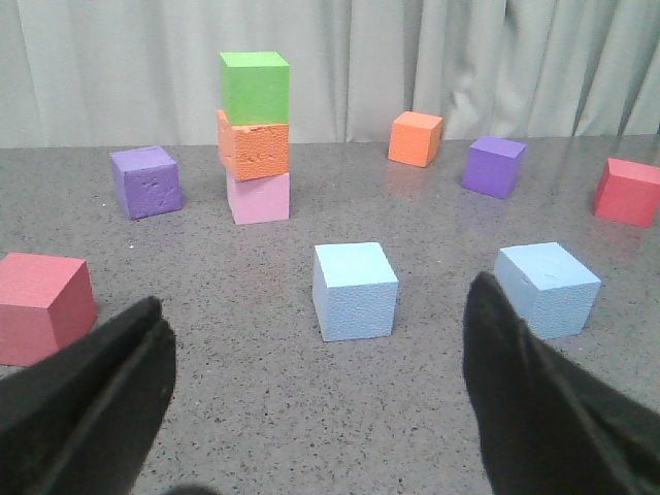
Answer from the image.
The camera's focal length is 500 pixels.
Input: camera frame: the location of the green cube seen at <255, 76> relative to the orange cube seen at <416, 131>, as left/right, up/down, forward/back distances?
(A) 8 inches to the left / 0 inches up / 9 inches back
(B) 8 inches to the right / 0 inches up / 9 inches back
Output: A
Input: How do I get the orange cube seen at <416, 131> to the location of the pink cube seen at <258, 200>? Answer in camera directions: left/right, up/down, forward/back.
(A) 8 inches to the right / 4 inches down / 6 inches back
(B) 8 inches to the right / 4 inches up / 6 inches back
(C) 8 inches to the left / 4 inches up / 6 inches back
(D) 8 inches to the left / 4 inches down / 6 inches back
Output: D
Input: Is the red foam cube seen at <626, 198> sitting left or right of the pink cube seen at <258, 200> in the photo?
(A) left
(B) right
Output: B
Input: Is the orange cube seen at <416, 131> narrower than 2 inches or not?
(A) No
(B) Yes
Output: A
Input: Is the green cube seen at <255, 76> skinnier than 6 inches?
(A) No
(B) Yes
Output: B
